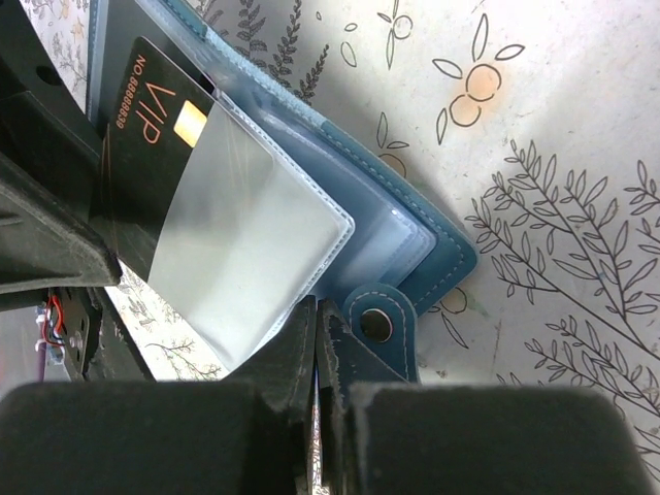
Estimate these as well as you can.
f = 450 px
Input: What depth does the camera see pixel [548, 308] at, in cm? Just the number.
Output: 11.0
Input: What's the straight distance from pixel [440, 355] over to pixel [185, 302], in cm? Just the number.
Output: 9.3
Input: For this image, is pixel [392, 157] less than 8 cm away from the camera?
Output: nope
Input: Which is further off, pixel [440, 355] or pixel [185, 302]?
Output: pixel [185, 302]
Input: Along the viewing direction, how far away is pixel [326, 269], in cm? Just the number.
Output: 13.6
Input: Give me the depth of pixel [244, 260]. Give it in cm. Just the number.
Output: 14.5
